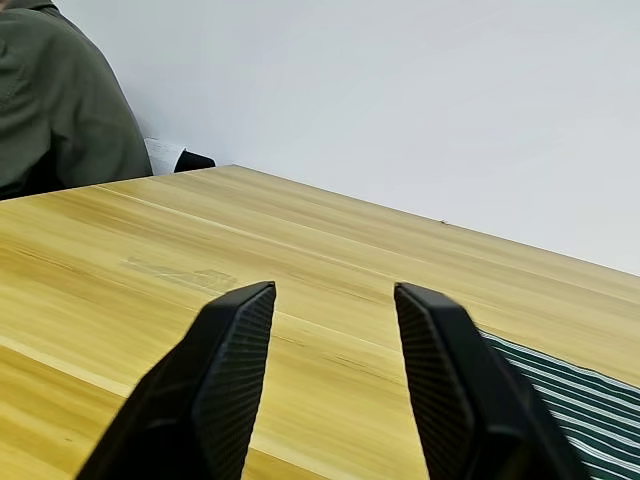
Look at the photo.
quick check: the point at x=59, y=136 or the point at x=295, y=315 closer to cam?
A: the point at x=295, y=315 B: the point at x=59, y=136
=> A
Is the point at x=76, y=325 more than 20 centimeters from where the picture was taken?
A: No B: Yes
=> B
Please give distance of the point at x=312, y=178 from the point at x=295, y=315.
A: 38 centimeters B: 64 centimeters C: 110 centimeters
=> B
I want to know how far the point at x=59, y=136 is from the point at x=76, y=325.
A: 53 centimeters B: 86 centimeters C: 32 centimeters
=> A
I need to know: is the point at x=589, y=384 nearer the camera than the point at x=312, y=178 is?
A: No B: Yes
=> B
